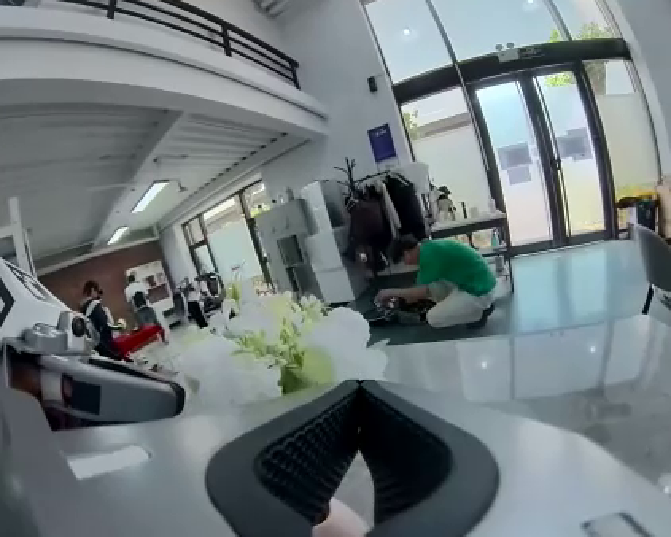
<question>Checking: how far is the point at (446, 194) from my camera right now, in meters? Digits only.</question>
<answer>2.60</answer>
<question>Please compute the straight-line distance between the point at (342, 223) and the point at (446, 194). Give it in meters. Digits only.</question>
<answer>1.41</answer>
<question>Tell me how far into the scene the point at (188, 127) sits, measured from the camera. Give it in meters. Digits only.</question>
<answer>2.35</answer>
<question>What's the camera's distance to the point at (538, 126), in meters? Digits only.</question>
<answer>2.10</answer>
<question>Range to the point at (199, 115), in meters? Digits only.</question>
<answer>2.21</answer>
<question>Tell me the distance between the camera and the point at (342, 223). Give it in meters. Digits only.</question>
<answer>3.29</answer>
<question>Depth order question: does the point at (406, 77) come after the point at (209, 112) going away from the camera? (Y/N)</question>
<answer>Y</answer>
